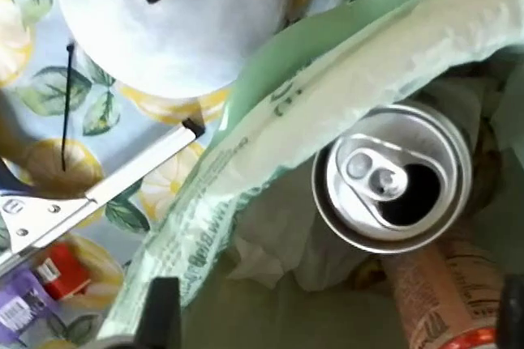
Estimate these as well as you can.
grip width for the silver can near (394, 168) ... 54 millimeters
